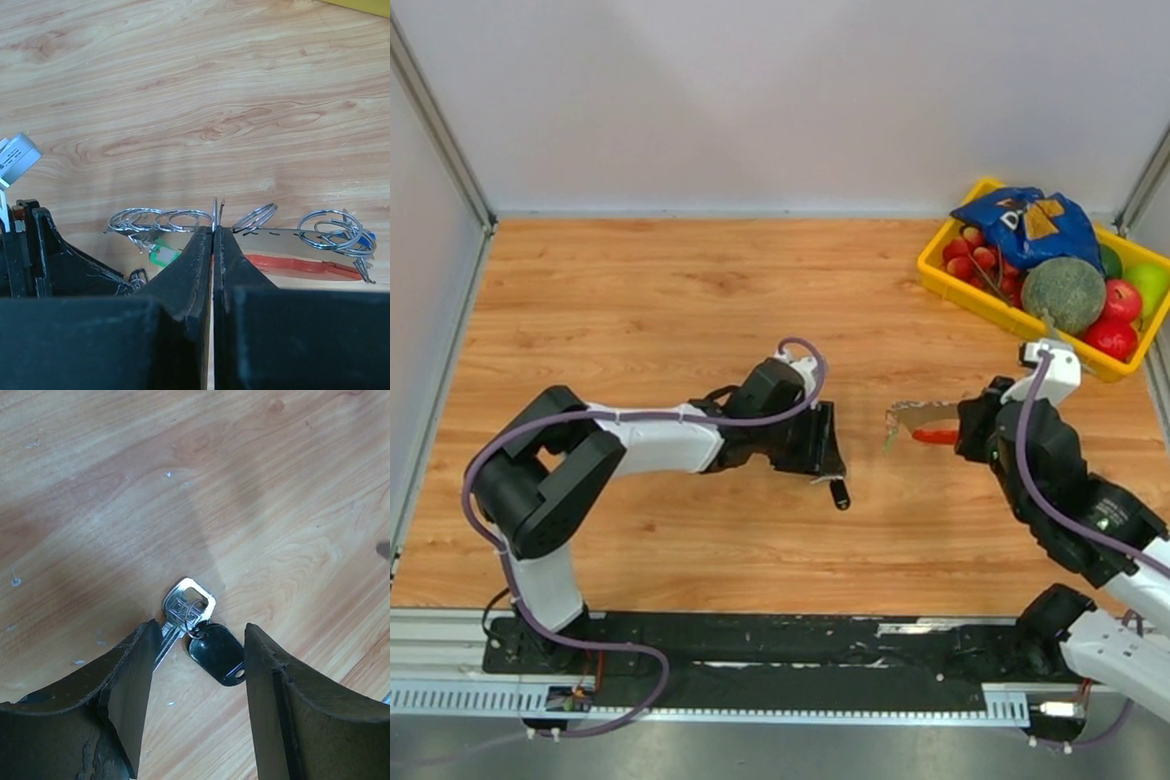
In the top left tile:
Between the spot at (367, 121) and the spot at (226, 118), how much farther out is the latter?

roughly 56 mm

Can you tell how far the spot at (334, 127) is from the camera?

roughly 343 mm

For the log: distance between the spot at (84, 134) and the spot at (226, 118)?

roughly 188 mm

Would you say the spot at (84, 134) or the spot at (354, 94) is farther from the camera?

the spot at (84, 134)

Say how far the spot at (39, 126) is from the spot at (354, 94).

roughly 401 mm

